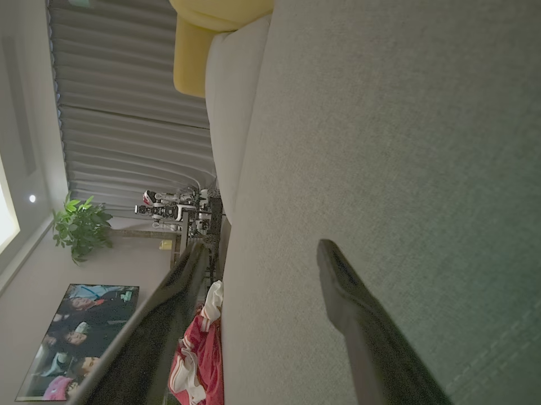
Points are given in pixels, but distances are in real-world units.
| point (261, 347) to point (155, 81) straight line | 354 centimetres. |
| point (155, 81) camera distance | 319 centimetres. |
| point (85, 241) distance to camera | 328 centimetres. |
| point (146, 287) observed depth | 303 centimetres. |
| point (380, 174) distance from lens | 17 centimetres. |
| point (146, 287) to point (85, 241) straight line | 102 centimetres. |
